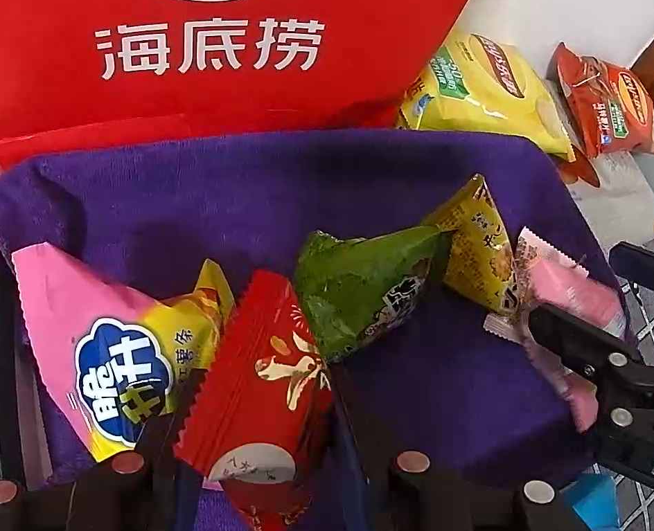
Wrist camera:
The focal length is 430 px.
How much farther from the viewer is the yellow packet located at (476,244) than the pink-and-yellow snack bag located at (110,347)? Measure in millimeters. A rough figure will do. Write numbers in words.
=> ninety millimetres
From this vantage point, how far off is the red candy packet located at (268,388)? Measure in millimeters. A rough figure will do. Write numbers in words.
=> eighty-four millimetres
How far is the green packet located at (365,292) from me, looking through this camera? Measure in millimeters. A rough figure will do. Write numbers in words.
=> one hundred sixty-nine millimetres
